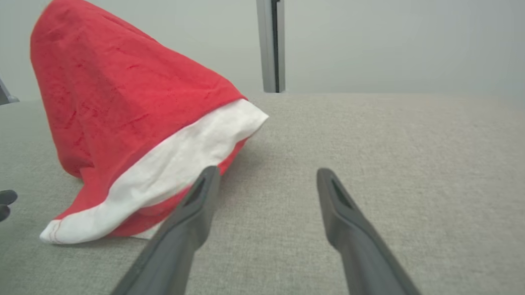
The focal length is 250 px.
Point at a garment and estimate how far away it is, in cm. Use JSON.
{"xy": [126, 114], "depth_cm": 16.7}
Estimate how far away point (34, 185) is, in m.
0.242
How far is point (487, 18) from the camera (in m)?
0.526
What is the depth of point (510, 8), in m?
0.505
